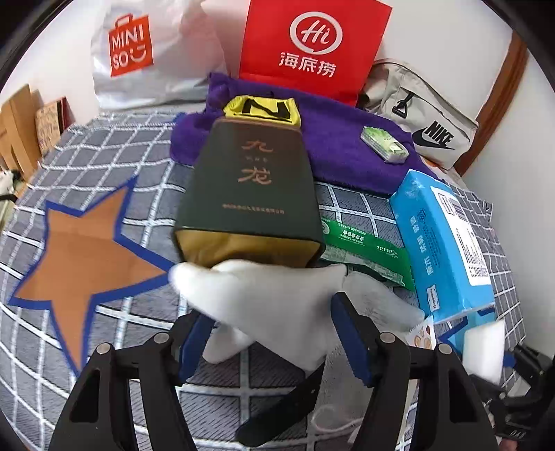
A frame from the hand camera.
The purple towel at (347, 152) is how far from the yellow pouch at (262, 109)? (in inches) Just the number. 5.2
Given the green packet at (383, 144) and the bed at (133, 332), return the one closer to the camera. bed
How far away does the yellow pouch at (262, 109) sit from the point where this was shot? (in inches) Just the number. 10.0
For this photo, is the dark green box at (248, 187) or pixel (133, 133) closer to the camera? dark green box at (248, 187)
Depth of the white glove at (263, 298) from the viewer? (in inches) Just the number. 4.0
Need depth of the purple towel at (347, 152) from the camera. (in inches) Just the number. 10.5
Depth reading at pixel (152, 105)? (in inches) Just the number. 10.1
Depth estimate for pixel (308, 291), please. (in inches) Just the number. 4.4
